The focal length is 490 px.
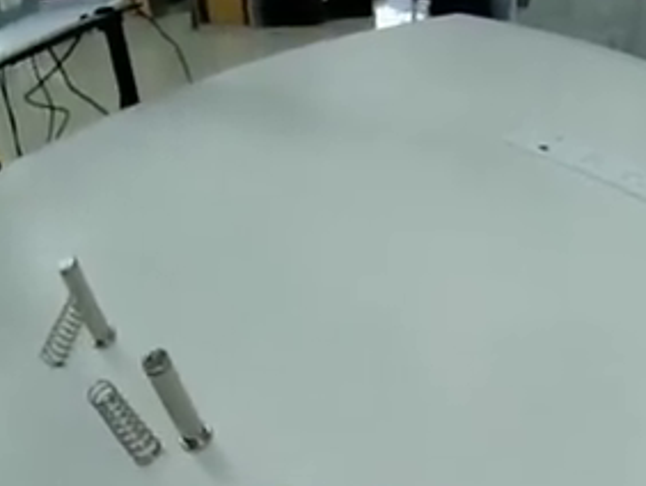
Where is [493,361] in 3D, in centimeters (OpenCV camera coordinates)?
(8.8, 5.9, 23.4)

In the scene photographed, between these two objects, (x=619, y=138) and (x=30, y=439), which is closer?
(x=30, y=439)

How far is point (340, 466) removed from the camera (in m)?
0.19

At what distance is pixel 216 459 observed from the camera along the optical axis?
200 mm

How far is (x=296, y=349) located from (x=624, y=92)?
2.105 feet

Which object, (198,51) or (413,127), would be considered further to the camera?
(198,51)

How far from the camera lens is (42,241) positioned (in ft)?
1.22

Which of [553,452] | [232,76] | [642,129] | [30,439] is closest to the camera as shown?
[553,452]

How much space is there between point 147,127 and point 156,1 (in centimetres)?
548.5

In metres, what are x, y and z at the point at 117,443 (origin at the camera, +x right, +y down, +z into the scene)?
(-0.101, 0.096, 0.208)

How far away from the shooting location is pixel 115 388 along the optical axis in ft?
0.77

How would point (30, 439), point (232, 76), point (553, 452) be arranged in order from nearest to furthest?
point (553, 452)
point (30, 439)
point (232, 76)

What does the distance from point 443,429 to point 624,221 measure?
0.799 ft

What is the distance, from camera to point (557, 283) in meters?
0.28

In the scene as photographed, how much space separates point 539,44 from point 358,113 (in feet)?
1.76

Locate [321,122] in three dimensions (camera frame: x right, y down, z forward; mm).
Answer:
(-1, -129, 509)

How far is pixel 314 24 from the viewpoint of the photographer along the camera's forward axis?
15.640ft

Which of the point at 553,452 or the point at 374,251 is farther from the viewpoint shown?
the point at 374,251

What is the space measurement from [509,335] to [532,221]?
0.12m

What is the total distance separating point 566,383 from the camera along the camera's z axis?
0.22 meters

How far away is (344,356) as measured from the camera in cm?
24.6

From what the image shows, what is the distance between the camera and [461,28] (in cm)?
91.6

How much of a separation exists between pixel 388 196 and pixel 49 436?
288 millimetres
